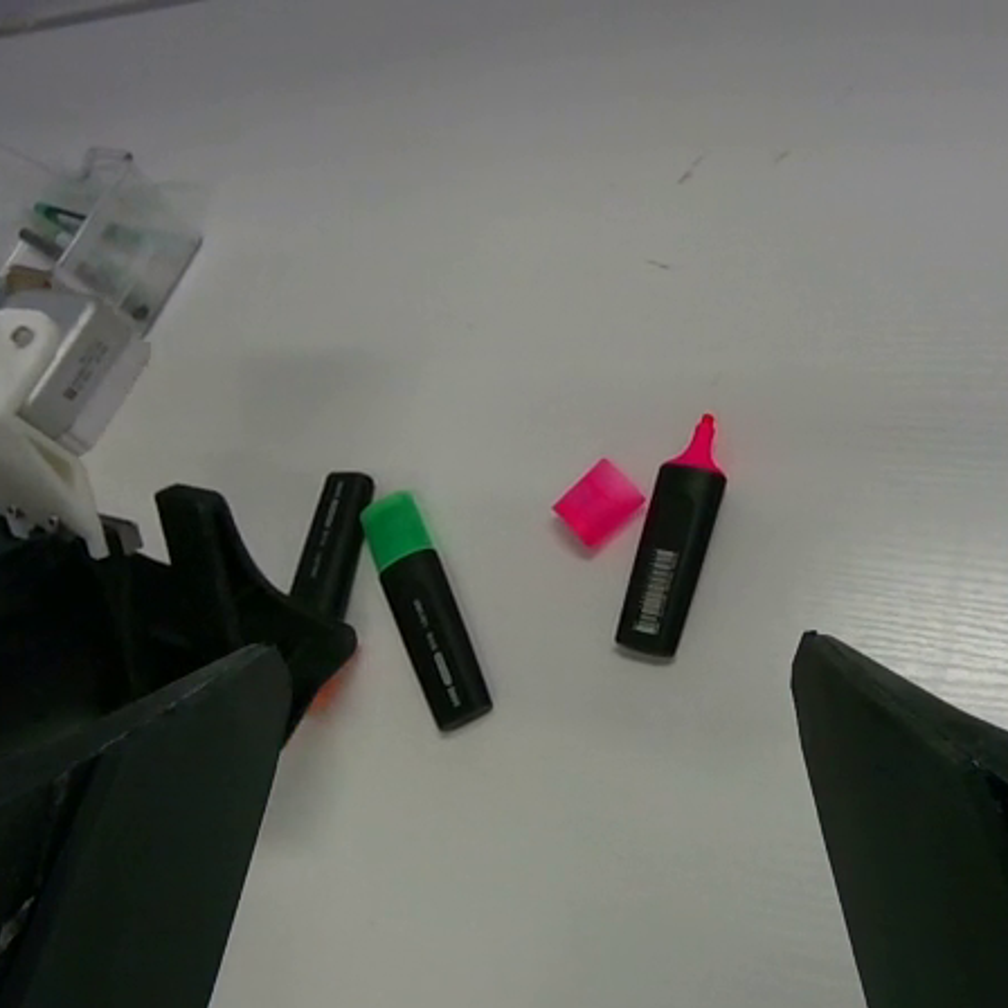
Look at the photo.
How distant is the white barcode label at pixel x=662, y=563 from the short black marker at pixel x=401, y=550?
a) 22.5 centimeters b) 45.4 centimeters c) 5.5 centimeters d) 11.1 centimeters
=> d) 11.1 centimeters
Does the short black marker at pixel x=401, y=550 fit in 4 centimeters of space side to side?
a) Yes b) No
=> a) Yes
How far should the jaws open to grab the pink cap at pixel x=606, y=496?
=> 3.1 centimeters
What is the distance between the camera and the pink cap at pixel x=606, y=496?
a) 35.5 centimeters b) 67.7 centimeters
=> a) 35.5 centimeters
